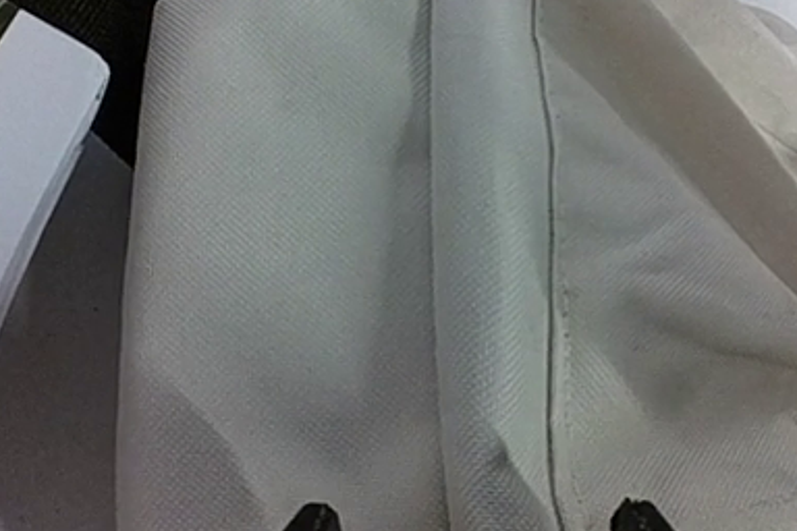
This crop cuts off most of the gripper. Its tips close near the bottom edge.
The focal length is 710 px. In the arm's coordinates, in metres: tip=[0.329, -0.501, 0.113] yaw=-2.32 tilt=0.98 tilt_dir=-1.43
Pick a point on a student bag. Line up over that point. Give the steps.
Student bag: at (463, 206)
Spot straight below the gripper: (489, 528)
Error right in the image ≈ 0.005 m (measured parallel to the ground, though from here the point appears left of the landing spot)
Error up in the image ≈ 0.051 m
Image right, in the arm's axes = (cos(yaw), sin(yaw)) = (cos(-2.32), sin(-2.32)) = (-0.681, -0.732)
Image up, in the arm's axes = (-sin(yaw), cos(yaw)) = (0.732, -0.681)
Move = error right × image right + error up × image up = 0.005 × (-0.681, -0.732) + 0.051 × (0.732, -0.681) = (0.034, -0.038) m
Goal = tip + move = (0.329, -0.501) + (0.034, -0.038) = (0.363, -0.539) m
Length of the move = √(0.034² + (-0.038)²) = 0.051 m
Lined up before moving (within 0.02 m)? 0.051 ≥ 0.02, so no
